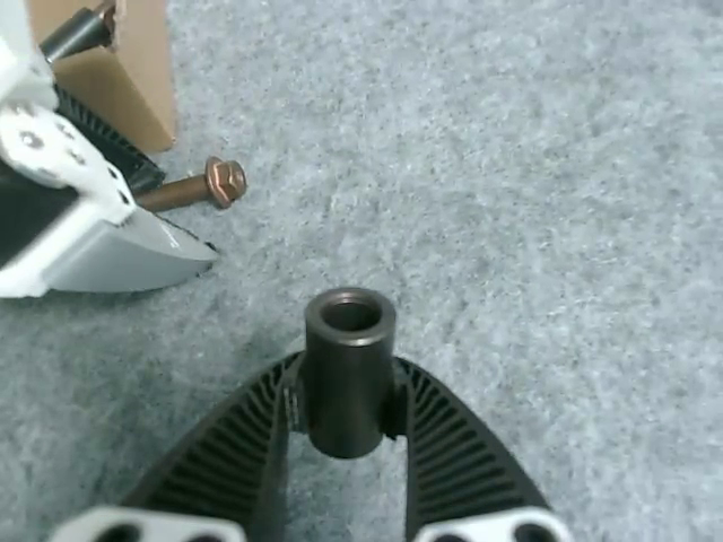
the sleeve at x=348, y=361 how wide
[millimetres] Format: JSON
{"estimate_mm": 21}
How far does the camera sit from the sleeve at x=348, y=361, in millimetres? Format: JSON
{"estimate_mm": 104}
